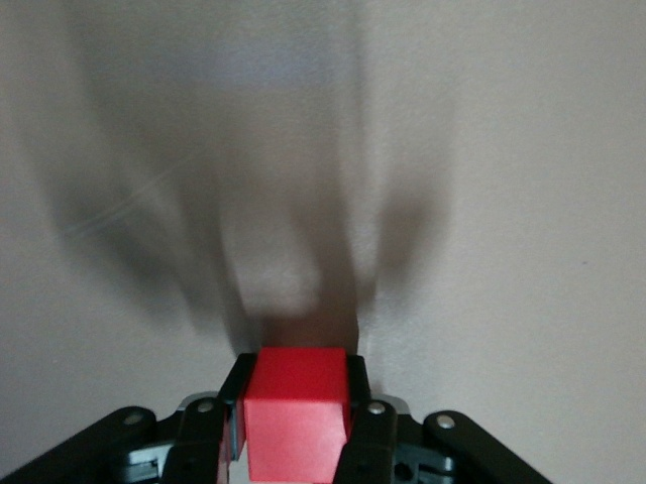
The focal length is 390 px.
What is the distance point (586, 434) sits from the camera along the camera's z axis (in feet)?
0.596

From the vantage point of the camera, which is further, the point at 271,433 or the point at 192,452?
the point at 271,433

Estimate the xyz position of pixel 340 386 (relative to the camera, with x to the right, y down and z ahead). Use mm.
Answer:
(5, 48, 132)

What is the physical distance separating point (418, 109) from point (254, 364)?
110 mm

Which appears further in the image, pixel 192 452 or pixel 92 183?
pixel 92 183

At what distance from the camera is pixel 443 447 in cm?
10.1

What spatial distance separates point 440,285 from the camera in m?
0.152

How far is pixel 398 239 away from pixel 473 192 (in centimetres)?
3.1

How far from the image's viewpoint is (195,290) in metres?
0.152

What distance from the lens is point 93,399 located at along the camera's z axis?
171 millimetres

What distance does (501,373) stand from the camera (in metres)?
0.169

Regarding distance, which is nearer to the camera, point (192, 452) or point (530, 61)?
point (192, 452)

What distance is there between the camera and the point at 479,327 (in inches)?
6.30

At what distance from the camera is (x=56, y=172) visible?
0.133 m

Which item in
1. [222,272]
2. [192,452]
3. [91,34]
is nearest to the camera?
[192,452]

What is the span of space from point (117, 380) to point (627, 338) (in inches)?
8.54

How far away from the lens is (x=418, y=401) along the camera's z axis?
17.5cm

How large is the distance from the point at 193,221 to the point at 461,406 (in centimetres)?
14.1

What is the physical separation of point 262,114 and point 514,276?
111 millimetres

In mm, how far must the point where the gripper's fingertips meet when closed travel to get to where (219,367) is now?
37

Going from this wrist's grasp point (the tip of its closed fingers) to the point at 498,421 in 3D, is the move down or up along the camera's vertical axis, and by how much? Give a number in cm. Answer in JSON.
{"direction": "down", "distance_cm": 1.9}

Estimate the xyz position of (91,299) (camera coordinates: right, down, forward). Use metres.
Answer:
(-0.091, 0.021, 0.151)

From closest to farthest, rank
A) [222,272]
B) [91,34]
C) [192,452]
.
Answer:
[192,452] < [91,34] < [222,272]

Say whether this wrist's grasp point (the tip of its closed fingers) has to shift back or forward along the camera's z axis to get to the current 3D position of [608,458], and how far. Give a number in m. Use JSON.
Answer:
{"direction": "forward", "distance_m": 0.023}

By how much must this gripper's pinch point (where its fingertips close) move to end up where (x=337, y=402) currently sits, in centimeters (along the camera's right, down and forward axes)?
(1.4, -1.2, -3.9)

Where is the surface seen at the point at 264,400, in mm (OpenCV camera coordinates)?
(-20, 50, 126)

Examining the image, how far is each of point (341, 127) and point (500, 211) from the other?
6.5cm
